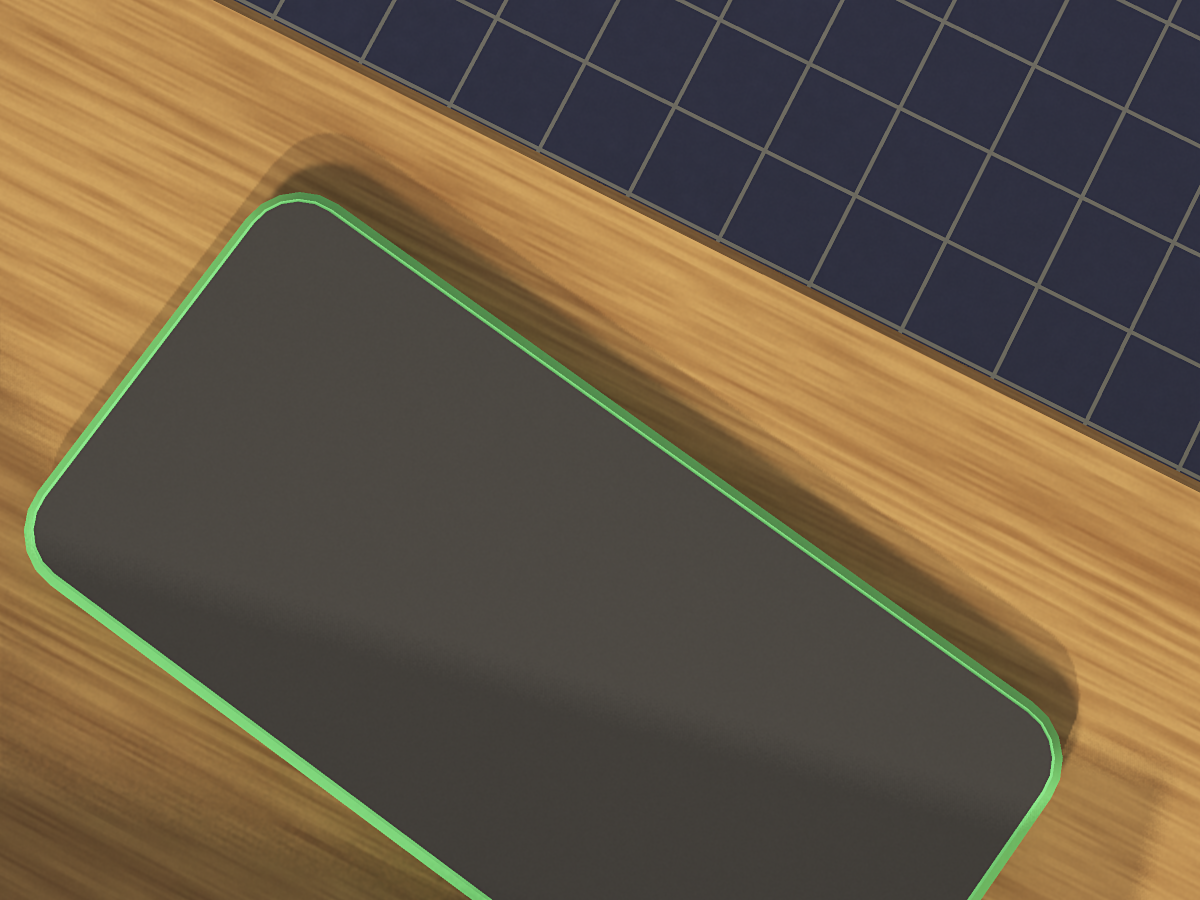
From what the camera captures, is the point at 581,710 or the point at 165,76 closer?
the point at 581,710

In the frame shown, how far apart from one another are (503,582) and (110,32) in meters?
0.114

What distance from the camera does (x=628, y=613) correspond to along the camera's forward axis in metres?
0.326

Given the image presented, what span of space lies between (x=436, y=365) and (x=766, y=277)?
0.056 m

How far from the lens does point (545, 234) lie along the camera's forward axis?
34.2cm

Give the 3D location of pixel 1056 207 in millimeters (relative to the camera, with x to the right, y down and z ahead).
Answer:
(245, -130, 1116)

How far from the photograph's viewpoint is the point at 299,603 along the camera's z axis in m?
0.327

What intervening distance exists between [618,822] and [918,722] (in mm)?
49

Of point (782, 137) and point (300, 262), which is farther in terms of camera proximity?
point (782, 137)

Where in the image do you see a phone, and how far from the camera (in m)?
(516, 604), 0.326 m

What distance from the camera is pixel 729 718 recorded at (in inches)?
12.75

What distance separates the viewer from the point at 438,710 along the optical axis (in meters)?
0.324

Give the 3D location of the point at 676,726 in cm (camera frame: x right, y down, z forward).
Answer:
(1.2, 4.3, 32.4)

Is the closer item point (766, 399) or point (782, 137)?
point (766, 399)

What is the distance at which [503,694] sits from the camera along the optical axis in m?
0.325

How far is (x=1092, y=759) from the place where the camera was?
1.085ft

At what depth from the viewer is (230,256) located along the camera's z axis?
334mm

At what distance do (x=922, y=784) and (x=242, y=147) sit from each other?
0.151m
